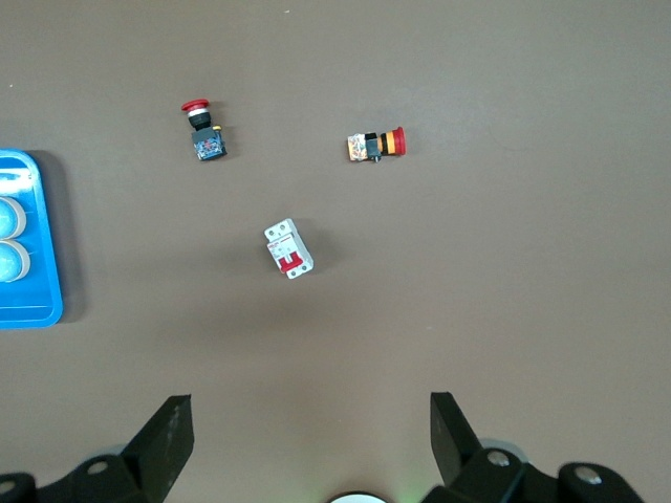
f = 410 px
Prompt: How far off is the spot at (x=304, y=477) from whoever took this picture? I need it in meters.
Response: 0.678 m, roughly.

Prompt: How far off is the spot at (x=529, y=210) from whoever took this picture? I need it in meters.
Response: 0.583 m, roughly.

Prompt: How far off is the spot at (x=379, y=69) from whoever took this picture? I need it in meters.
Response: 0.553 m, roughly.

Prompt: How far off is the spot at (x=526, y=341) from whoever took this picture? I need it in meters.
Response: 0.621 m, roughly.

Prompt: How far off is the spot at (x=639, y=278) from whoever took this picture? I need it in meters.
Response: 0.596 m, roughly.

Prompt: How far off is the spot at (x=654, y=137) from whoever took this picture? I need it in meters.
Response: 0.559 m, roughly.

